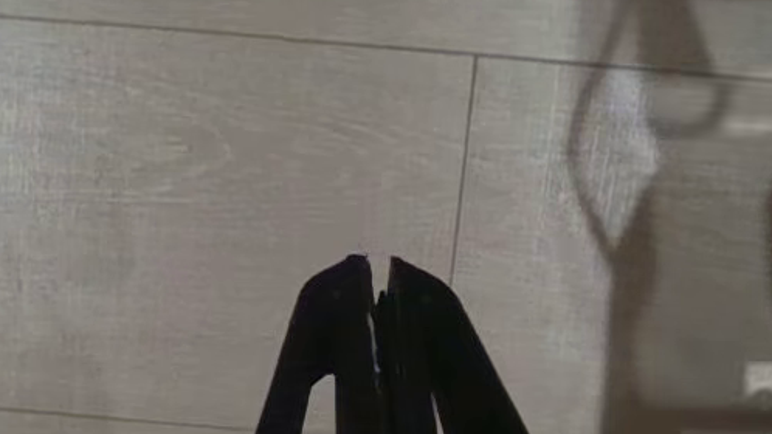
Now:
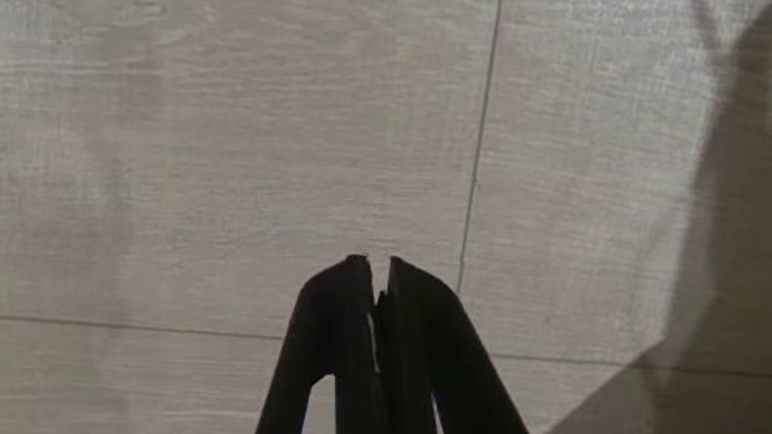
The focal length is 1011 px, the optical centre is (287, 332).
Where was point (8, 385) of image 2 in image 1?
out of view
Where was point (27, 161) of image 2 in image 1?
[68, 274]
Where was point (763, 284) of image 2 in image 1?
[705, 383]
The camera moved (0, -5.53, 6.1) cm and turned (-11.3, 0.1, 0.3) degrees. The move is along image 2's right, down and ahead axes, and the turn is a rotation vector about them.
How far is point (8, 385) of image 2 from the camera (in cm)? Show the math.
In image 1: out of view, so can't triangulate
Depth by eye ≈ 47.5 cm
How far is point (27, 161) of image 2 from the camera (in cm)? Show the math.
In image 1: (68, 274)
Lens distortion: small
With the camera's turn undone = (68, 274) rotated by (11.3, -0.1, -0.3) degrees = (58, 70)
Disparity in y = 70 - 161 = -91 px
Pixels from centre = 70 - 332 = -262 px
Depth = (focal length * move down - pixels from centre * move ahead) / disparity = (1011 * (-5.53) - (-262) * 6.1) / (-91) = (-5590.83 - (-1598.2)) / (-91) = -3992.63 / (-91) = 43.9 cm
